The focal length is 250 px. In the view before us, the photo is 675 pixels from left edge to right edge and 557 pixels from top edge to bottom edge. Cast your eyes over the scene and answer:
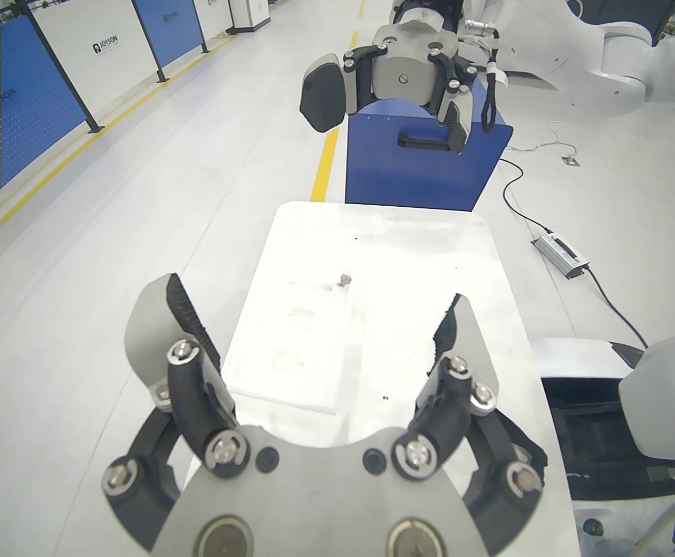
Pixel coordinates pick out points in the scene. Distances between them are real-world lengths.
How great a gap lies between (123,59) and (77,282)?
10.139 ft

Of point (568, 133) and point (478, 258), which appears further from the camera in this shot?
point (568, 133)

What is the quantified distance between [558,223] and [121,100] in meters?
4.524

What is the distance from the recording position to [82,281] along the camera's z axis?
138.2 centimetres

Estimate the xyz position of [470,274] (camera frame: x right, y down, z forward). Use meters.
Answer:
(0.351, -0.020, 0.595)

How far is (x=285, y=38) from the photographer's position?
4432mm

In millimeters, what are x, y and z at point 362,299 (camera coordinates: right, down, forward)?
(86, 38, 566)

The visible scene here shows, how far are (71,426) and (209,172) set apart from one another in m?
1.781

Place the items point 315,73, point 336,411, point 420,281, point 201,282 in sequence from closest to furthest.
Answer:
point 315,73
point 336,411
point 420,281
point 201,282

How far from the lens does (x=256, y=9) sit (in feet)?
15.558

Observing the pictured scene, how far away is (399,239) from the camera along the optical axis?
0.667 meters

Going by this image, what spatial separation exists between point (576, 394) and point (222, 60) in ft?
17.954

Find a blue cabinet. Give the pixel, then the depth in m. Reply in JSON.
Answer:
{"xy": [422, 174], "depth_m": 0.718}

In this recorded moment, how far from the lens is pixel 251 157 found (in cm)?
206.0

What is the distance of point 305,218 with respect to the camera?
72.5 cm

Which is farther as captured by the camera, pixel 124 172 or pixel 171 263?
pixel 124 172

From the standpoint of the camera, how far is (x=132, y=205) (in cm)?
175.5

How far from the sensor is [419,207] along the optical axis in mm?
805
